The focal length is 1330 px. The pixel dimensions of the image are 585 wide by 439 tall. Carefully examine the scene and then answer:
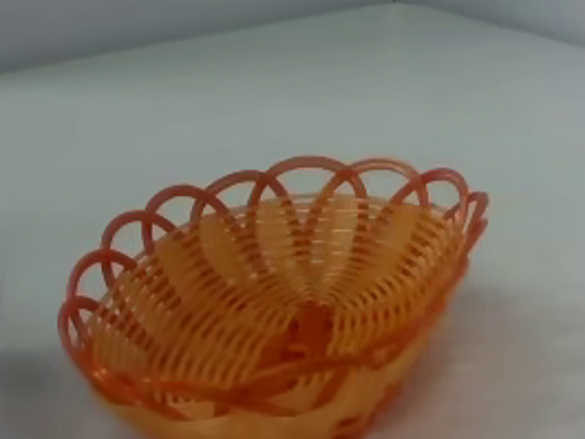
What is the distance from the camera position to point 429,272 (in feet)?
1.34

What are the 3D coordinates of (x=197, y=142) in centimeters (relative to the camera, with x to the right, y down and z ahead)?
(-4.9, -4.0, 68.9)

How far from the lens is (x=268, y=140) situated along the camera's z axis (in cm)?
68.0

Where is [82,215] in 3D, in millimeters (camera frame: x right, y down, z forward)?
(-94, -2, 595)

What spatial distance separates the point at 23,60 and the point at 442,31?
277mm

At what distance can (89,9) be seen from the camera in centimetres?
88.5

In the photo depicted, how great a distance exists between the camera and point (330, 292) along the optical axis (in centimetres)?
44.4

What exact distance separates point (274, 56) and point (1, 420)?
47.2 cm

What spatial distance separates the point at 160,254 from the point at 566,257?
15.9 centimetres

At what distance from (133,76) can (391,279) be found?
1.454ft

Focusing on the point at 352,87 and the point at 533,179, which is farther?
the point at 352,87

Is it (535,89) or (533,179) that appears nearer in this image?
(533,179)

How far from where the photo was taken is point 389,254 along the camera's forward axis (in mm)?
439

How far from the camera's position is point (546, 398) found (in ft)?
1.34

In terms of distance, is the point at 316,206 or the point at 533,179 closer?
the point at 316,206

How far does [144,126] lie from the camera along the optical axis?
72.4cm

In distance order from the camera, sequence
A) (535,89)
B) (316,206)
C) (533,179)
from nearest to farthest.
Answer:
1. (316,206)
2. (533,179)
3. (535,89)

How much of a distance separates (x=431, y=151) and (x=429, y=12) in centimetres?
32.6

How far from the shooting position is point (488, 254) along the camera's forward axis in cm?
51.7

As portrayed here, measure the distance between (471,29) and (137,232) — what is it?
39.4cm

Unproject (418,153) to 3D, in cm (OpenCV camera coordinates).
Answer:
(6.0, -3.2, 64.2)

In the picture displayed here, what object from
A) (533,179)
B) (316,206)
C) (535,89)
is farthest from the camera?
(535,89)

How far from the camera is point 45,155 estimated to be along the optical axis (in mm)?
684
